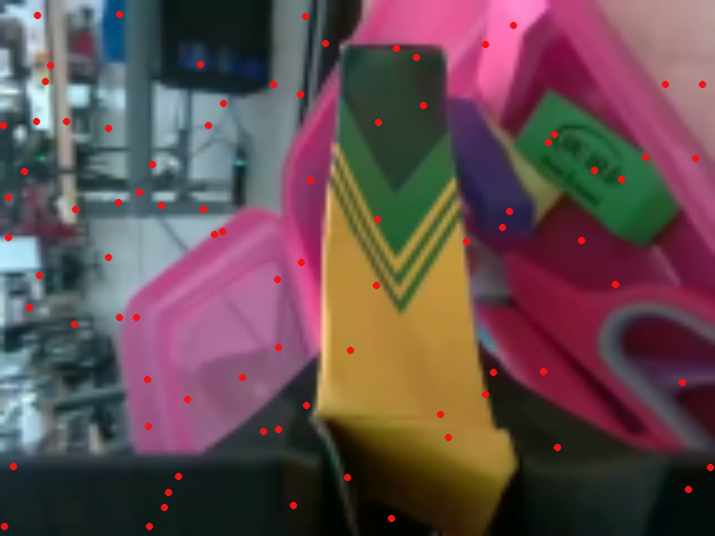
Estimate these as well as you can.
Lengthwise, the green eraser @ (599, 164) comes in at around 4.8 cm.
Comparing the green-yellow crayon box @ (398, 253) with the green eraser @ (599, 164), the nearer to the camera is the green-yellow crayon box.
